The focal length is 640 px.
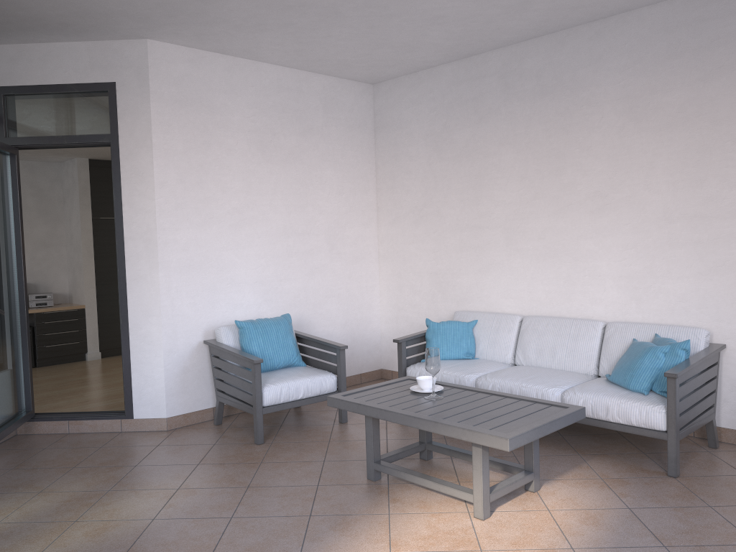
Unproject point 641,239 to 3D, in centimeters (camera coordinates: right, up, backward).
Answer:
(190, 25, -443)

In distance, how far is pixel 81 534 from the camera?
10.2 ft

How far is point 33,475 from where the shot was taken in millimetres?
3940

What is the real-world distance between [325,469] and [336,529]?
0.82 meters

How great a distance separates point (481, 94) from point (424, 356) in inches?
87.9

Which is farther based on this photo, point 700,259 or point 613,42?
point 613,42

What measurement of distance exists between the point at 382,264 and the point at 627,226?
97.4 inches

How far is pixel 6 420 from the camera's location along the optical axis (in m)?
4.42

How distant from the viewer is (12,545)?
300 centimetres

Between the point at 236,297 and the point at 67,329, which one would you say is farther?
the point at 67,329

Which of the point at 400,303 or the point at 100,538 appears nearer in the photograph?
the point at 100,538

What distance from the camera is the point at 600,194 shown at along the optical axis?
462 centimetres

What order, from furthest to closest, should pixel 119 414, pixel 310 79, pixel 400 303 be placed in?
pixel 400 303
pixel 310 79
pixel 119 414

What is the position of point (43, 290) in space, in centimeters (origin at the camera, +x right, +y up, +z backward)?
(-443, -20, -869)

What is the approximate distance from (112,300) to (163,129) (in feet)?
15.4

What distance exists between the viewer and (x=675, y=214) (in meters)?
4.26

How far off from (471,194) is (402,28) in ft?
4.99

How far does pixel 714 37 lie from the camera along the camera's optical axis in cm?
402

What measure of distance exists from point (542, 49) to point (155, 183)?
3.09m

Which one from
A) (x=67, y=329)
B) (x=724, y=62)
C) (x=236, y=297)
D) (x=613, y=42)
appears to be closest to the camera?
(x=724, y=62)

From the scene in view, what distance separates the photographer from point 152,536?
3.05 m

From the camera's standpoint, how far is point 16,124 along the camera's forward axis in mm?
4718

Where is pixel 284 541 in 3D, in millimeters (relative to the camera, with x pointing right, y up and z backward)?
(-385, -1232, -2956)
